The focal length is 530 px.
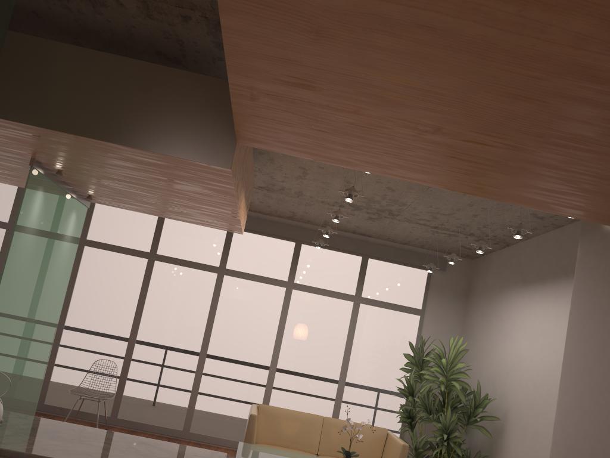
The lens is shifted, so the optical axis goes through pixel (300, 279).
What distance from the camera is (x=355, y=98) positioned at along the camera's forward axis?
2.46 m

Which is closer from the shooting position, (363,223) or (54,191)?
(54,191)

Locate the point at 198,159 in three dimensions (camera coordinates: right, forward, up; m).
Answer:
(-0.65, 3.33, 0.76)

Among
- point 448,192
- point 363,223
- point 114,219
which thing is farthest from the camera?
point 114,219

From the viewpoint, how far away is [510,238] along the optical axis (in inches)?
253

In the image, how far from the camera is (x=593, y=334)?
11.6ft

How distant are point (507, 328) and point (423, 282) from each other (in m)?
1.72

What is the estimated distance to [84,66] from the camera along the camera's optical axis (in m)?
3.34

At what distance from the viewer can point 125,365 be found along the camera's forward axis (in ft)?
24.3

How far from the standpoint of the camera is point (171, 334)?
752cm

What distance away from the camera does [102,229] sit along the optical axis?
7605mm

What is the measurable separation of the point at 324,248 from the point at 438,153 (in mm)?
4958

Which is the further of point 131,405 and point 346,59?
point 131,405

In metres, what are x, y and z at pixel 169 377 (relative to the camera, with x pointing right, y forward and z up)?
(-1.87, 7.45, -1.38)

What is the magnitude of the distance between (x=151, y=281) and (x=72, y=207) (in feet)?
8.84

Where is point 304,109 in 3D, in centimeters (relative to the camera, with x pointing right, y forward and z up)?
(2, 268, 87)

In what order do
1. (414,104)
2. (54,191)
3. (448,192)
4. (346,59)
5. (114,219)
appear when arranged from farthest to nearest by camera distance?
(114,219), (448,192), (54,191), (414,104), (346,59)

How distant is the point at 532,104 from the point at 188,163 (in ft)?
6.82

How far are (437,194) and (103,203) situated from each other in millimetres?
3388

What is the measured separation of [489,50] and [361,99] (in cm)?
69

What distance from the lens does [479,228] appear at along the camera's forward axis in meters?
6.29

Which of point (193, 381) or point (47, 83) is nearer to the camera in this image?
point (47, 83)

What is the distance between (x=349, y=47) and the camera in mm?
2058
